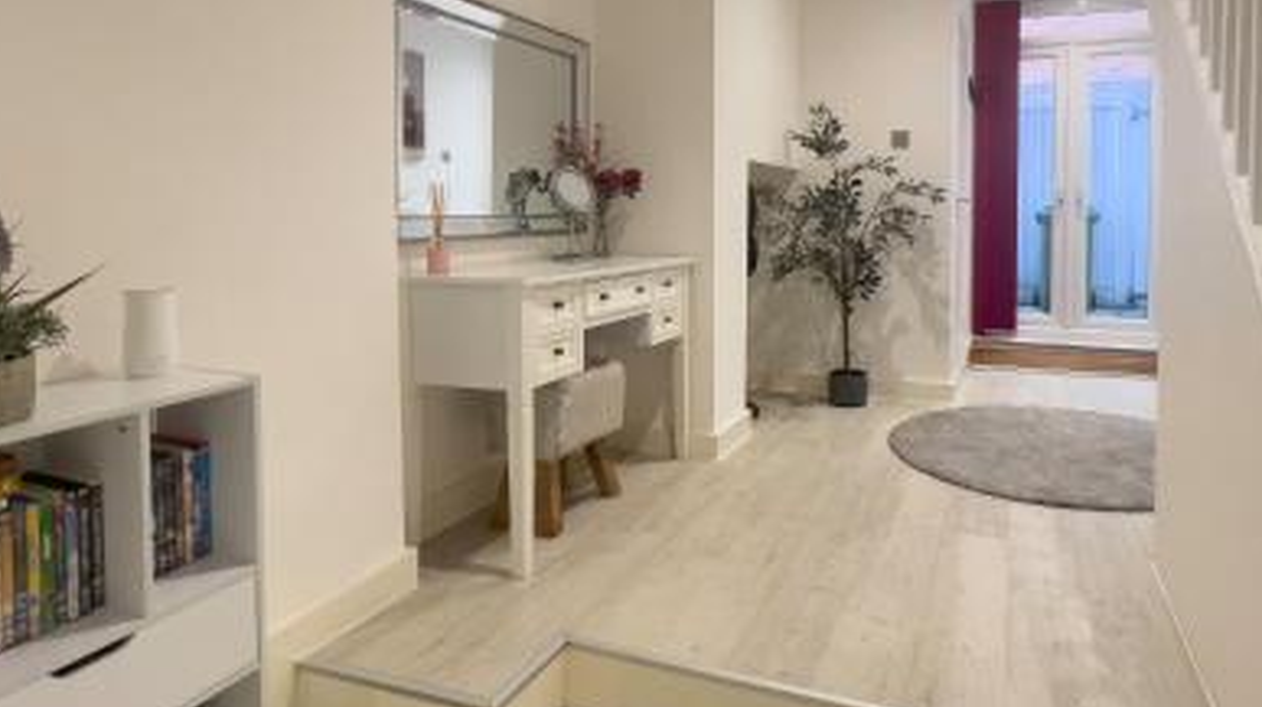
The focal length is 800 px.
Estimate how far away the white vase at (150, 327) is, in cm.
134.9
